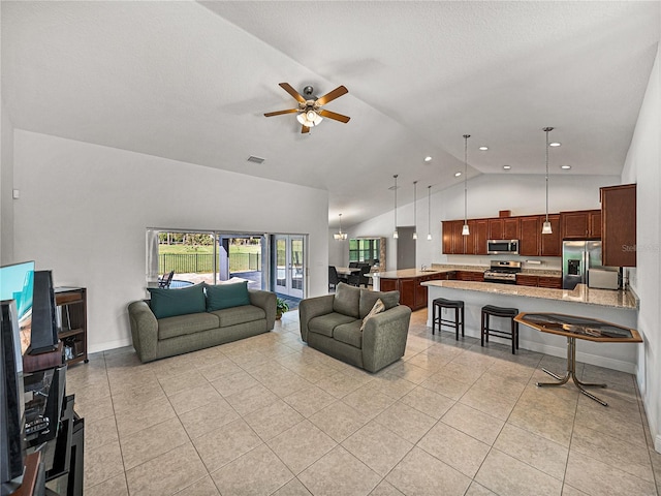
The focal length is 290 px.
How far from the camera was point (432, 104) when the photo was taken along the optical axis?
3.43m

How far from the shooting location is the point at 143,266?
4480 millimetres

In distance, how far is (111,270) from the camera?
165 inches

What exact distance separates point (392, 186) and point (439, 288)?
3323mm

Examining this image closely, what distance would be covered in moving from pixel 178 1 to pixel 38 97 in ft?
6.63

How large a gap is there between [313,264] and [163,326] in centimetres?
356

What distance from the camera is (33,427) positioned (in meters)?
1.34

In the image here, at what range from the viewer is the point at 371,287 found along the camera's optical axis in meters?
9.73

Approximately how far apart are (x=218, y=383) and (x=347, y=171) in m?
4.47

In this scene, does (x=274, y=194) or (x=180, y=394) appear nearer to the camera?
(x=180, y=394)

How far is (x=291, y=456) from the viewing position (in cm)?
212

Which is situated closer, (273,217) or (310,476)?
(310,476)

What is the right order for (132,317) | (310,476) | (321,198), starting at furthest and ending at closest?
(321,198) → (132,317) → (310,476)

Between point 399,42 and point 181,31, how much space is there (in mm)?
1834

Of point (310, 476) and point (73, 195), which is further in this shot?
point (73, 195)

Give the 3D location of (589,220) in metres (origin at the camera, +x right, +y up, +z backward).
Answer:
(5.48, 0.58, -6.23)

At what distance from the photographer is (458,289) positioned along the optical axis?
4.83m

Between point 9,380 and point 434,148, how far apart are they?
619 centimetres

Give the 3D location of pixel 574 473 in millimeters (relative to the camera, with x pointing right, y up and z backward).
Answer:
(1619, -1496, -1949)

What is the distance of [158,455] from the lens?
7.00 ft

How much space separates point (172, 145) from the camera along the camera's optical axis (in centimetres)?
425

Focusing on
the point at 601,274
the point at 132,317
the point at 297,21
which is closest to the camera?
the point at 297,21

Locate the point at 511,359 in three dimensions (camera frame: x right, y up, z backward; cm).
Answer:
(237, -145, -384)
